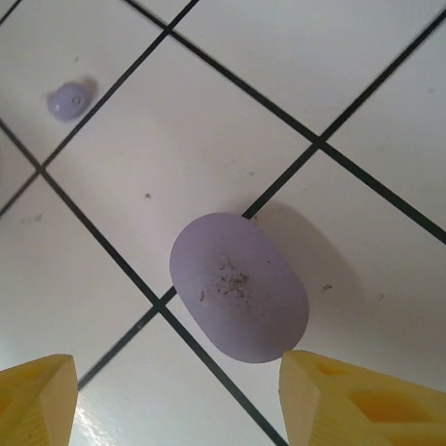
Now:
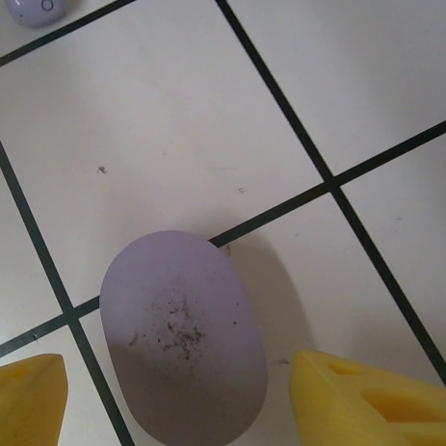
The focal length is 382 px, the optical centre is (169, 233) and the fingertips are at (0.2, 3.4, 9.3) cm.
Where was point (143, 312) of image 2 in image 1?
[202, 275]
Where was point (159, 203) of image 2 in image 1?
[195, 203]
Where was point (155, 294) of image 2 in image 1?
[206, 260]
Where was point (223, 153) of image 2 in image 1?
[229, 152]
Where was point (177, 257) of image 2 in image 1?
[214, 231]
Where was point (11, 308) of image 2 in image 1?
[111, 316]
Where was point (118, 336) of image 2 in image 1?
[191, 298]
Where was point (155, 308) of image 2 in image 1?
[209, 270]
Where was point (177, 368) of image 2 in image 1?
[237, 305]
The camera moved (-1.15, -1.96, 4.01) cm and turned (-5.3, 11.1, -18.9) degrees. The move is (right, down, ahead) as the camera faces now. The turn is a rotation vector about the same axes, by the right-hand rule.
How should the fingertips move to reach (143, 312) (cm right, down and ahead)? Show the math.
Same point in image 1: (202, 275)
Lens distortion: small
With the camera's turn undone = (202, 275) rotated by (5.3, -11.1, 18.9) degrees = (119, 236)
Parallax in y = 236 - 312 = -76 px
Pixels from centre = 236 - 233 = 3 px
Depth = (focal length · move down - pixels from centre · move ahead) / parallax = (382 · (-1.96) - 3 · 4.01) / (-76) = (-748.72 - 12.03) / (-76) = -760.75 / (-76) = 10.0 cm
Right of the camera = (x - centre x) · depth / focal length = (143 - 169) · 10.0 / 382 = -0.7 cm
Down from the camera = (y - centre y) · depth / focal length = (312 - 233) · 10.0 / 382 = 2.1 cm
Offset = (right, down, depth) - fingertips = (-0.7, 2.1, 10.0) - (0.2, 3.4, 9.3) = (-0.9, -1.3, 0.7) cm
Between the fingers? maybe
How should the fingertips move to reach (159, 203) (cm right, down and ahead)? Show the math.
Same point in image 1: (195, 203)
Lens distortion: small
With the camera's turn undone = (195, 203) rotated by (5.3, -11.1, 18.9) degrees = (136, 165)
Parallax in y = 165 - 203 = -38 px
Pixels from centre = 165 - 233 = -68 px
Depth = (focal length · move down - pixels from centre · move ahead) / parallax = (382 · (-1.96) - (-68) · 4.01) / (-38) = (-748.72 - (-272.68)) / (-38) = -476.04 / (-38) = 12.5 cm
Right of the camera = (x - centre x) · depth / focal length = (159 - 169) · 12.5 / 382 = -0.3 cm
Down from the camera = (y - centre y) · depth / focal length = (203 - 233) · 12.5 / 382 = -1.0 cm
Offset = (right, down, depth) - fingertips = (-0.3, -1.0, 12.5) - (0.2, 3.4, 9.3) = (-0.5, -4.4, 3.2) cm
Between the fingers? no
